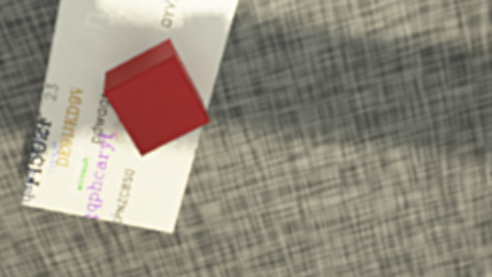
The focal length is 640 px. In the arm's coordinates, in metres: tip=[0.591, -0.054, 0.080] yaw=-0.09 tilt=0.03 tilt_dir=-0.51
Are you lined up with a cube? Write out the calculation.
Cube: at (155, 97)
Going straight down, the gripper lands at: (137, 79)
Gap right in the picture ≈ 0.007 m
Gap up in the picture ≈ -0.006 m
Picture right, in the arm's axes = (cos(yaw), sin(yaw)) = (cos(-0.09), sin(-0.09)) = (0.996, -0.090)
Picture up, in the arm's axes = (-sin(yaw), cos(yaw)) = (0.090, 0.996)
Move = gap right * picture right + gap up * picture up = 0.007 * (0.996, -0.090) + (-0.006) * (0.090, 0.996) = (0.006, -0.007) m
Target = tip + move = (0.591, -0.054) + (0.006, -0.007) = (0.597, -0.061) m
Distance to move = sqrt(0.006^2 + (-0.007)^2) = 0.009 m
Lined up (within 0.02 m)? 0.009 < 0.02, so yes
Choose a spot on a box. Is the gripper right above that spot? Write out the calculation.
Box: at (108, 28)
Going straight down, the gripper lands at: (137, 79)
Gap right in the picture ≈ -0.010 m
Gap up in the picture ≈ 0.013 m
Picture right, in the arm's axes = (cos(yaw), sin(yaw)) = (cos(-0.09), sin(-0.09)) = (0.996, -0.090)
Picture up, in the arm's axes = (-sin(yaw), cos(yaw)) = (0.090, 0.996)
Move = gap right * picture right + gap up * picture up = -0.010 * (0.996, -0.090) + 0.013 * (0.090, 0.996) = (-0.009, 0.014) m
Target = tip + move = (0.591, -0.054) + (-0.009, 0.014) = (0.582, -0.040) m
Distance to move = sqrt((-0.009)^2 + 0.014^2) = 0.017 m
Lined up (within 0.02 m)? 0.017 < 0.02, so yes
